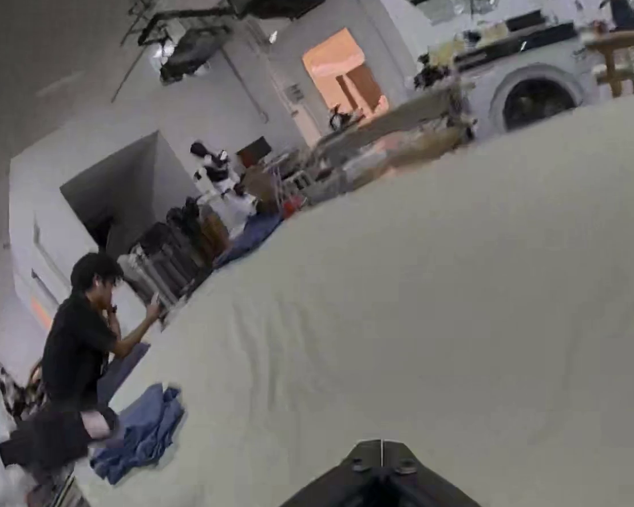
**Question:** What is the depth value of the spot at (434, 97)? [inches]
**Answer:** 53.0 inches

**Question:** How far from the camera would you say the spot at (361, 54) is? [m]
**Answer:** 5.633 meters

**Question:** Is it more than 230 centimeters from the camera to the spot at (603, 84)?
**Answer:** No

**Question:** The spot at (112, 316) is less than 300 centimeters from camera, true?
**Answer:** Yes

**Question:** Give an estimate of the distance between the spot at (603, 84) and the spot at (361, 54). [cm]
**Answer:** 564.6 centimeters

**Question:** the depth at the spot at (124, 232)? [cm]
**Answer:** 571.1 centimeters

